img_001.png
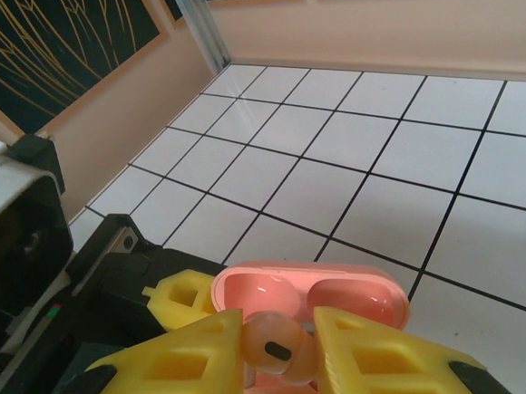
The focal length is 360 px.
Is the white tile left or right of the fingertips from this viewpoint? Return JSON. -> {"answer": "right"}
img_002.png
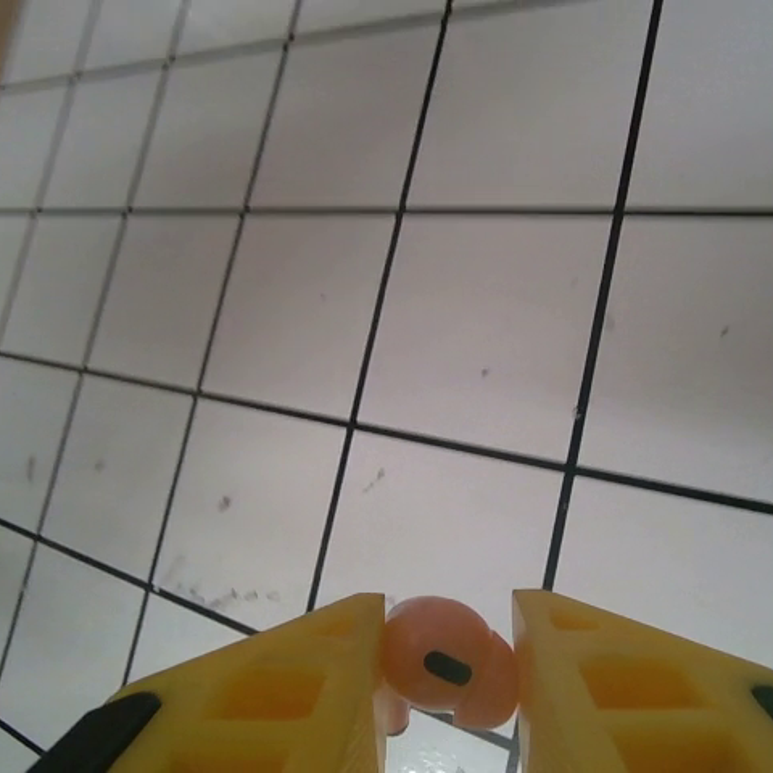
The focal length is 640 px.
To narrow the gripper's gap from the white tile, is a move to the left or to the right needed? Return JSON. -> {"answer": "right"}
